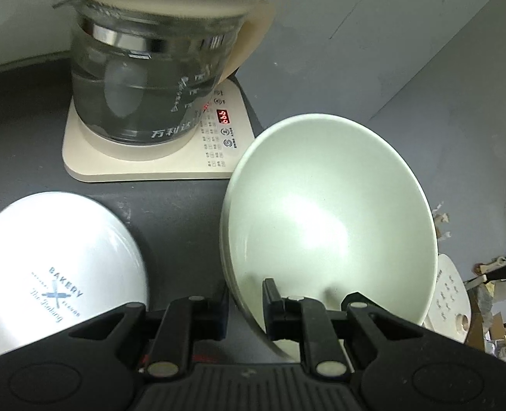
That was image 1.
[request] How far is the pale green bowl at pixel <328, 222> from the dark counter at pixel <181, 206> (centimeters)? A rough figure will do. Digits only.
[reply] 16
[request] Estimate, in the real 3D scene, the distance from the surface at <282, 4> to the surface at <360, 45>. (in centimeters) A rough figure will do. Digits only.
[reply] 23
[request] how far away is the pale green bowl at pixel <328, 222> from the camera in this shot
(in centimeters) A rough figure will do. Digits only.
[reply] 19
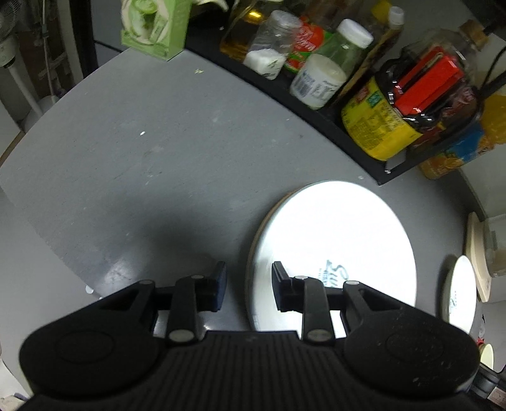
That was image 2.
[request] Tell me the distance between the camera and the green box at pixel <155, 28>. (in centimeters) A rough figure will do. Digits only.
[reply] 21
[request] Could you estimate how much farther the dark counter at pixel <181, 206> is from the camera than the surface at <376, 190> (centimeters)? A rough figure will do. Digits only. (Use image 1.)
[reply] 12
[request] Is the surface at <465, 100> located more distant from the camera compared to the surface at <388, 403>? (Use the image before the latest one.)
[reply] Yep
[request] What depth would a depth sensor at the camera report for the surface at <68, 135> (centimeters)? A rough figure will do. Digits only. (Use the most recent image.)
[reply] 19
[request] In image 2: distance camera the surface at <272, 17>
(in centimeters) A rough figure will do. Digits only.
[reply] 20
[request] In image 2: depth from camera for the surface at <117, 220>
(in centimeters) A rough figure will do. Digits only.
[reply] 18
